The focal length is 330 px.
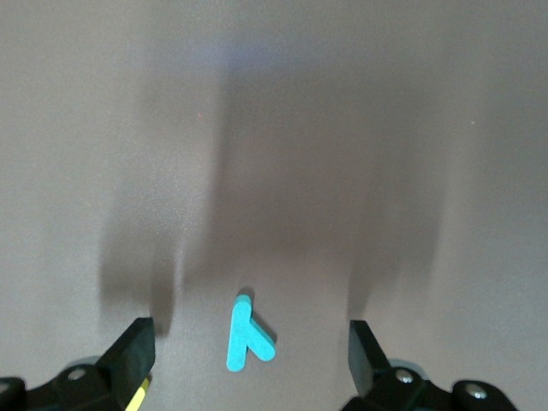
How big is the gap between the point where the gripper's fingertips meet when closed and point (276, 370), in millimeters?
25

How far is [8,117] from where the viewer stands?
0.14 metres

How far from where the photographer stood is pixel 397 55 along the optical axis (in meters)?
0.15

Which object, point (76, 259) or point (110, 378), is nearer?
point (110, 378)

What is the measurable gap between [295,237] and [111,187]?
0.282ft

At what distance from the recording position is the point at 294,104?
0.15 meters

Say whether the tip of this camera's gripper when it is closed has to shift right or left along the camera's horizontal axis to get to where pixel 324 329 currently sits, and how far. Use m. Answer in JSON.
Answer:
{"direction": "right", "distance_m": 0.035}

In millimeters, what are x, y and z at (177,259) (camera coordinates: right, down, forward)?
(-46, 24, 153)

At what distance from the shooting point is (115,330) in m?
0.15

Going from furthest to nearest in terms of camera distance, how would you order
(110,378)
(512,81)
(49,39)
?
(512,81)
(49,39)
(110,378)

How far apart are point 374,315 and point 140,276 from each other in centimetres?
11.6

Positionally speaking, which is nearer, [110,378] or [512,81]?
[110,378]

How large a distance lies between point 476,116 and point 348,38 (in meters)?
0.07

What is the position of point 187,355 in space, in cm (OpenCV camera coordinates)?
(-4.3, 7.2, 16.0)

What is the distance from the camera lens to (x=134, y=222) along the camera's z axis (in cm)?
14.9

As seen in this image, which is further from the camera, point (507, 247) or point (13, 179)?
point (507, 247)

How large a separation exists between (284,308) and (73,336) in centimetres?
10.0

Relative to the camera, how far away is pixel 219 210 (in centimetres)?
15.2

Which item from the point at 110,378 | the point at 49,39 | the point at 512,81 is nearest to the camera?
the point at 110,378

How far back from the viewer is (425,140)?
15.8cm

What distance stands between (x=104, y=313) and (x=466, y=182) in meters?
0.18

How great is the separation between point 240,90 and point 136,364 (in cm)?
12.2

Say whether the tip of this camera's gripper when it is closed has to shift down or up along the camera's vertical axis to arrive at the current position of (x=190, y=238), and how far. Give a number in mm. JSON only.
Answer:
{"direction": "up", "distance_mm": 45}

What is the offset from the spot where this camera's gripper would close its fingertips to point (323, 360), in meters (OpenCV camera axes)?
(0.035, 0.018, 0.004)

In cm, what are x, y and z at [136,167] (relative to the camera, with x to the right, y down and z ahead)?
(-6.2, -1.7, 14.6)

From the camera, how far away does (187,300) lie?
6.15 inches

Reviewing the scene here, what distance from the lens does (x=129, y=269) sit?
151 millimetres
